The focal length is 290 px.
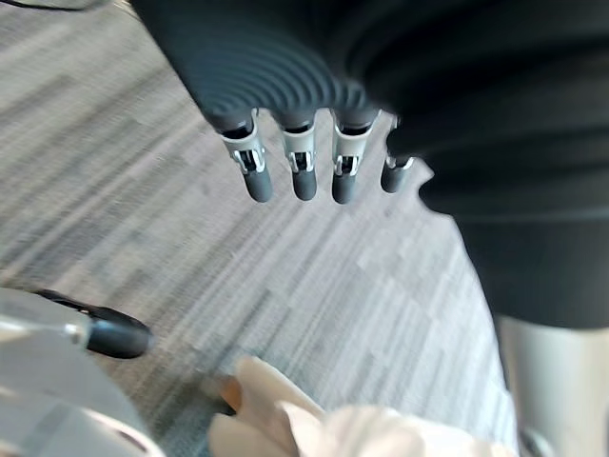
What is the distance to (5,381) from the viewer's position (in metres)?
0.176

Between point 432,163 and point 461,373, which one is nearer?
point 432,163

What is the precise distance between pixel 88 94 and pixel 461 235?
0.699 m

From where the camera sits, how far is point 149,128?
57.9 cm

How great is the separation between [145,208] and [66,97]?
0.232m

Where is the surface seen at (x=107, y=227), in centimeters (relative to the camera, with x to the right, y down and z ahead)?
(-36.4, -1.8, 51.2)

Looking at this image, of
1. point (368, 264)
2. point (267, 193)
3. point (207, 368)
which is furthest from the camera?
point (368, 264)

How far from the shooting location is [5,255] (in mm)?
433

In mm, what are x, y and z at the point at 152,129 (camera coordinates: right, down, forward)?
(-323, -217, 583)

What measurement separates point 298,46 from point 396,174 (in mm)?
110

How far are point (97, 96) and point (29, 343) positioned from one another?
1.593 ft

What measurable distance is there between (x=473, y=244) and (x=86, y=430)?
0.214 m

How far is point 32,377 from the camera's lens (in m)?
0.192

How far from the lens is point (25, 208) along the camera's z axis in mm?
455

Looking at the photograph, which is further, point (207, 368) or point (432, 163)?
point (207, 368)

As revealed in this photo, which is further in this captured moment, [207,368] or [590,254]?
[207,368]

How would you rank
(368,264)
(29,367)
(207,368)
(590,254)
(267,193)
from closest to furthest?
(590,254) → (267,193) → (29,367) → (207,368) → (368,264)

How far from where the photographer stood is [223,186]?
2.115 feet

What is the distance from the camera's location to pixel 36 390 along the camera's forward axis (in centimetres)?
17.8

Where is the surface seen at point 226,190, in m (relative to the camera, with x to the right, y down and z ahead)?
(-0.193, -0.105, 0.648)

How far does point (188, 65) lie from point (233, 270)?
585 mm

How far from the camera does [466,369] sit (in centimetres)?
105.0

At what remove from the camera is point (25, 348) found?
232 millimetres
